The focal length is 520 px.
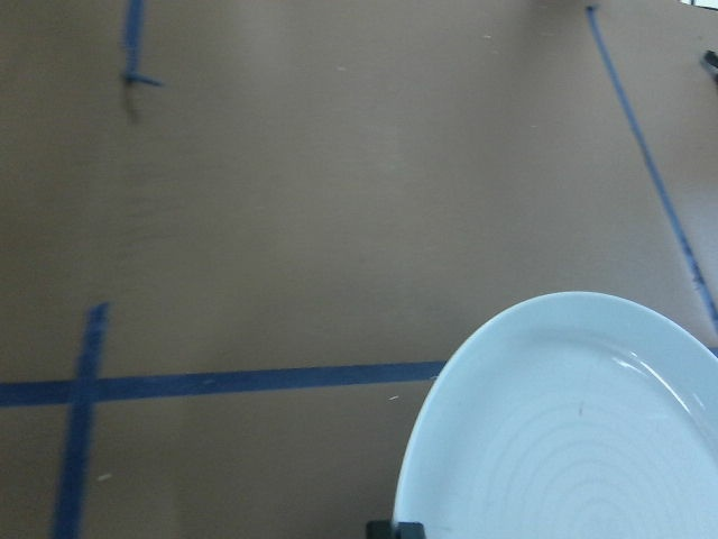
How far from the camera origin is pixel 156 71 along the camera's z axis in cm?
31.2

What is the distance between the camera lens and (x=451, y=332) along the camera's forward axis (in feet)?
0.982

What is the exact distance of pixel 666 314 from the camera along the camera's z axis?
14.20 inches

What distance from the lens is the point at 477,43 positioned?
42.6cm

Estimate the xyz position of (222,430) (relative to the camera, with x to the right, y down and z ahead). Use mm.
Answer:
(-62, 72, 238)

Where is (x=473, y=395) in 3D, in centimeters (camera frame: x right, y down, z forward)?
(4.5, 4.8, 20.5)

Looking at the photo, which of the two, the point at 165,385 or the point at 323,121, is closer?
the point at 165,385

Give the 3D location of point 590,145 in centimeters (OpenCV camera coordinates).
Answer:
(18.4, -10.1, 41.5)

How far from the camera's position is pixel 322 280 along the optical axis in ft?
0.944

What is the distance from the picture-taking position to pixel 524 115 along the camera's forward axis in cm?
40.6

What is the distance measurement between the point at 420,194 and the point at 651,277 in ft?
0.593

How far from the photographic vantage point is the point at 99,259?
253 millimetres

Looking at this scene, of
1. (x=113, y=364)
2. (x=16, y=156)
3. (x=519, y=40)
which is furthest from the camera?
(x=519, y=40)

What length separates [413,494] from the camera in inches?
7.08

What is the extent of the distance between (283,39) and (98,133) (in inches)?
5.64

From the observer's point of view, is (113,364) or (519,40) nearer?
(113,364)

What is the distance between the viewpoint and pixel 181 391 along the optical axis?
0.239m

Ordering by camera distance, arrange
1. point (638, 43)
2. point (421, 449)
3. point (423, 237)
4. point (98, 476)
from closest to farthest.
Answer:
1. point (421, 449)
2. point (98, 476)
3. point (423, 237)
4. point (638, 43)

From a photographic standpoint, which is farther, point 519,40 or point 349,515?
point 519,40

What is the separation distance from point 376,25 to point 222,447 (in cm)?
31.9

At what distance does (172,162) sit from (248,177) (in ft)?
0.138

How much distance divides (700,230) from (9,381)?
46.5 cm

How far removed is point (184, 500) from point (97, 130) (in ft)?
0.644
